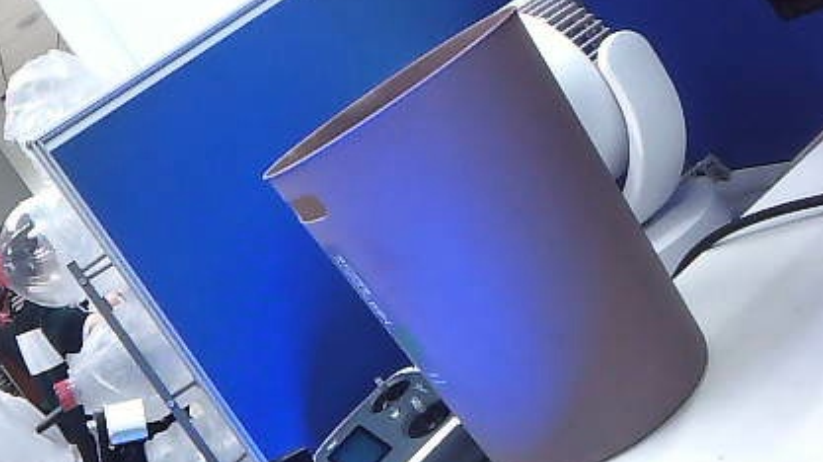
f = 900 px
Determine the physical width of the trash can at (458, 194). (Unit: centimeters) 16.7cm
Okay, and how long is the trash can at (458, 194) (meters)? 0.298m
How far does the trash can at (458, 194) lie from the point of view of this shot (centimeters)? 51.3cm
